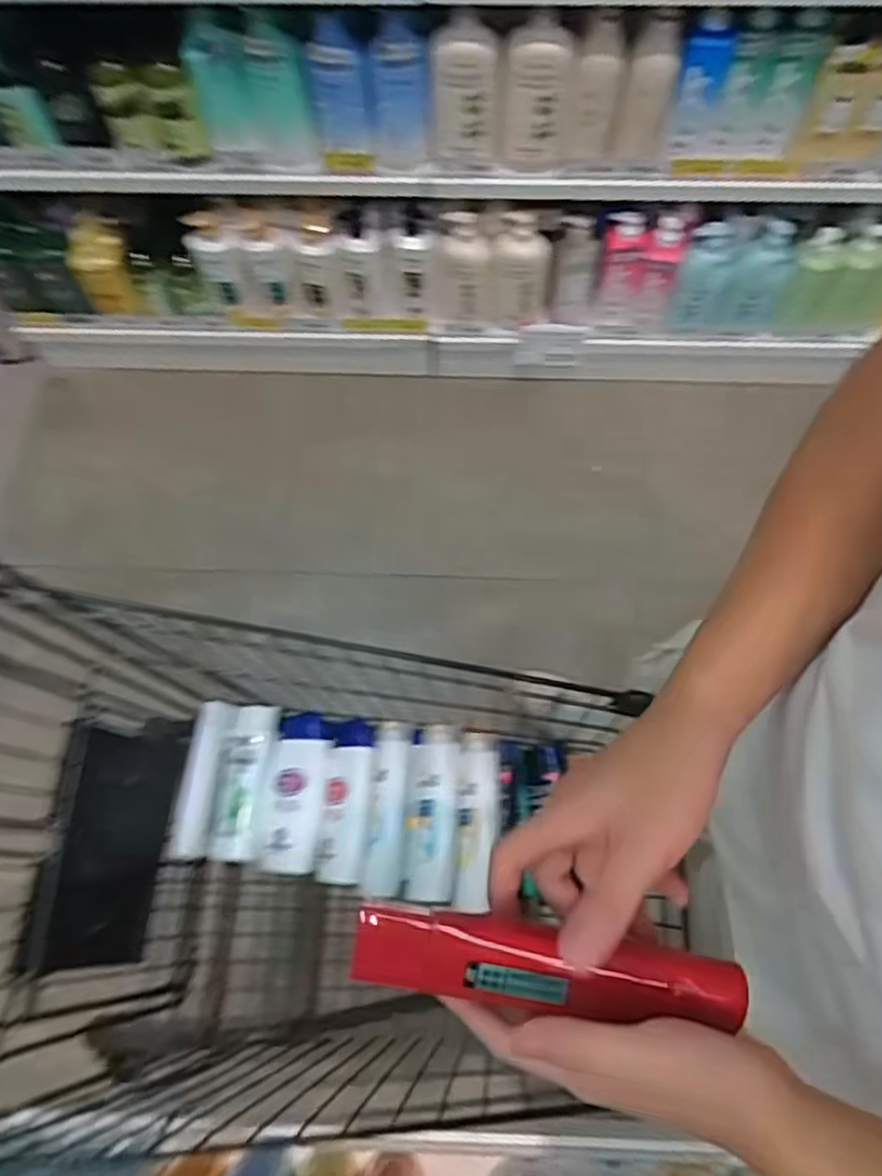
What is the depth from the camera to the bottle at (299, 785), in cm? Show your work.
Edge pixels: (305, 713), (283, 875)
Actual size across the line of sight: about 18.9 cm
Size in pixels = sqrt((305 - 283)^2 + (875 - 713)^2) = 163 px
Focal length: about 730 px
Distance = focal length * actual size / size in pixels = 730 * 18.9 / 163 = 84.6 cm
